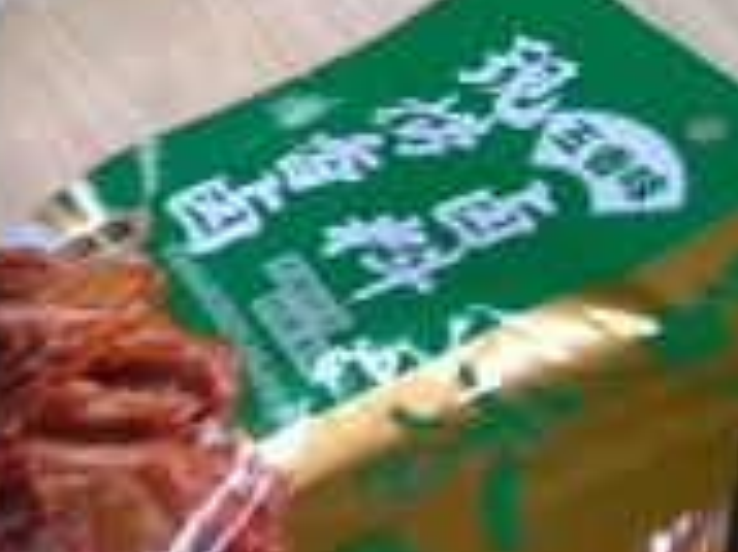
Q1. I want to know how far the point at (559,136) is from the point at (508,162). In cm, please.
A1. 1.3 cm

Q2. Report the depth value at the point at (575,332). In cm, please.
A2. 21.8 cm

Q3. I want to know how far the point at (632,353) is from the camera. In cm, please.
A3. 21.3 cm

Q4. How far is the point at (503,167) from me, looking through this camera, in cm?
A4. 26.0 cm

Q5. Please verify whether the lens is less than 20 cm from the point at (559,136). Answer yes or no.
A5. no

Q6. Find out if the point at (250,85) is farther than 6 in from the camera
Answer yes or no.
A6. yes

